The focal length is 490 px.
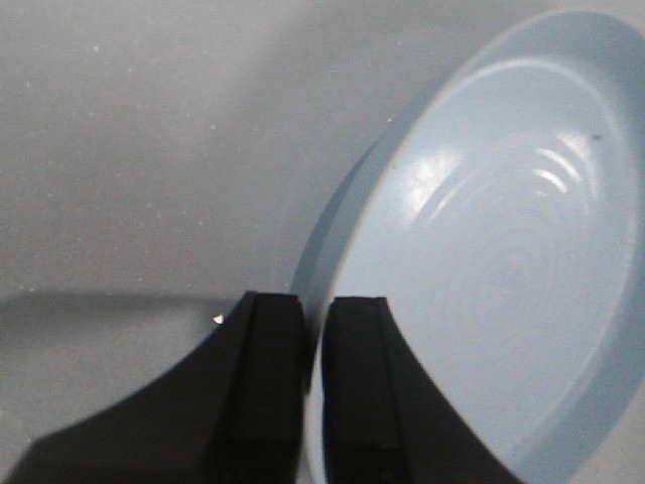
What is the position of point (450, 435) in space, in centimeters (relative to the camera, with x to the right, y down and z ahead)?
(1.9, 3.2, 7.4)

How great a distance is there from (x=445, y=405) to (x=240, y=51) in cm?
9.1

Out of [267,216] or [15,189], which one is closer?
[15,189]

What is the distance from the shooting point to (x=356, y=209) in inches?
5.74

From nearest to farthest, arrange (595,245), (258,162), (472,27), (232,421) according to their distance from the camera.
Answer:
(232,421) < (258,162) < (472,27) < (595,245)

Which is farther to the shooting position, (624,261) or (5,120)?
(624,261)

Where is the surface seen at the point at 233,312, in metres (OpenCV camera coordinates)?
(-0.019, 0.019, 0.103)

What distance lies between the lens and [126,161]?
11.4 centimetres

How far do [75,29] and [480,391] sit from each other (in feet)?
0.592

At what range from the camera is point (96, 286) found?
11.7 centimetres

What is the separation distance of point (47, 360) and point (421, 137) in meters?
0.116

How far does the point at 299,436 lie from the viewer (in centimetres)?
7.3

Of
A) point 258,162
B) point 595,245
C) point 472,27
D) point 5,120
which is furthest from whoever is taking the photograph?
point 595,245

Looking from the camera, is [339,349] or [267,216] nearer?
[339,349]

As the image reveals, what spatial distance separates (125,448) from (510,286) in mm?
158

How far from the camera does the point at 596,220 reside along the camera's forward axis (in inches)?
8.10

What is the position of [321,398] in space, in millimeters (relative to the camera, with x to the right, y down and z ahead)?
(0, 50, 138)

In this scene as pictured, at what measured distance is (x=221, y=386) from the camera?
0.078 metres

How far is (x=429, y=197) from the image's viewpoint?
6.25 inches

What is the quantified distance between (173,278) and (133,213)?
0.065 feet

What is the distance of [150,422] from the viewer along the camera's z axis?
0.226ft

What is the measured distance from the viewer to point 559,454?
0.730 feet
